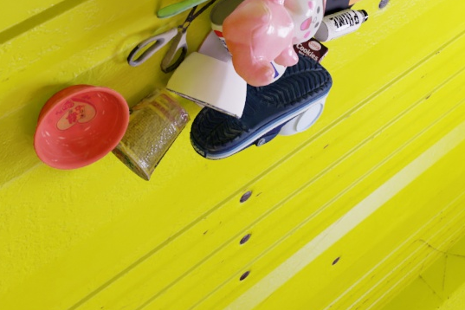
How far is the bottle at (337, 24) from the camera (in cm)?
135.6
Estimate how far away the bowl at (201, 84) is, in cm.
114.0
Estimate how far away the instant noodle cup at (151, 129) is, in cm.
113.2
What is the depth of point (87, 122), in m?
1.010
